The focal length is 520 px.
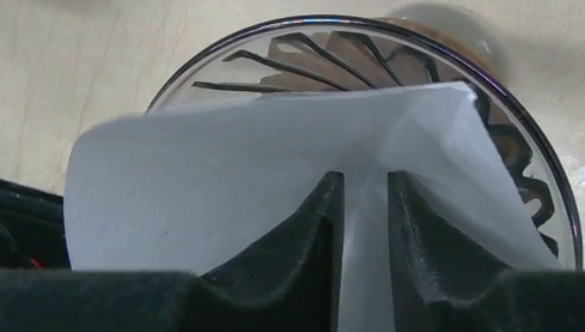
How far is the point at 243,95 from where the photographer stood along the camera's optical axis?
0.13 metres

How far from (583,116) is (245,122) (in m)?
0.23

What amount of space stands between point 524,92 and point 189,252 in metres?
0.22

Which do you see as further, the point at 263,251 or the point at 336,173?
the point at 336,173

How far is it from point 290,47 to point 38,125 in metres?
0.34

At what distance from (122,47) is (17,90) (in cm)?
9.6

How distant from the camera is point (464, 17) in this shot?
0.906 feet

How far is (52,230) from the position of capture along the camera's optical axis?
41.7 centimetres

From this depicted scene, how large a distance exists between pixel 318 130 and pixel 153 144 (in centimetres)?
4.0

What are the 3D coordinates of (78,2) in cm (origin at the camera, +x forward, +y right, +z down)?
(35.8, -13.9, -10.8)

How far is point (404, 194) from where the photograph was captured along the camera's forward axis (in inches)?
4.64

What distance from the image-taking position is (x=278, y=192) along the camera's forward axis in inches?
5.52

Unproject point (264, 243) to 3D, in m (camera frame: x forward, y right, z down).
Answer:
(0.095, -0.005, 0.014)

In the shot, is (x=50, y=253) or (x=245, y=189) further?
(x=50, y=253)

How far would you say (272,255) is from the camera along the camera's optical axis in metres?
0.09

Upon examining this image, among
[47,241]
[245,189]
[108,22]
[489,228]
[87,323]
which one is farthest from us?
[47,241]

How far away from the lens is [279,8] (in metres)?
0.31

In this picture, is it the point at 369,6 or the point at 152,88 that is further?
the point at 152,88

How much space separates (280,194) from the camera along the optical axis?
0.14 meters

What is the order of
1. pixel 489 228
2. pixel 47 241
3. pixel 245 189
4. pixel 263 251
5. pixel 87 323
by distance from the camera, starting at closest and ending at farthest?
pixel 87 323, pixel 263 251, pixel 489 228, pixel 245 189, pixel 47 241

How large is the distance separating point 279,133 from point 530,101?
8.05 inches

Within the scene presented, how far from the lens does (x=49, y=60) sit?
0.38 meters

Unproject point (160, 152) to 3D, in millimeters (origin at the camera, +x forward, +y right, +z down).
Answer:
(134, -32, -4)
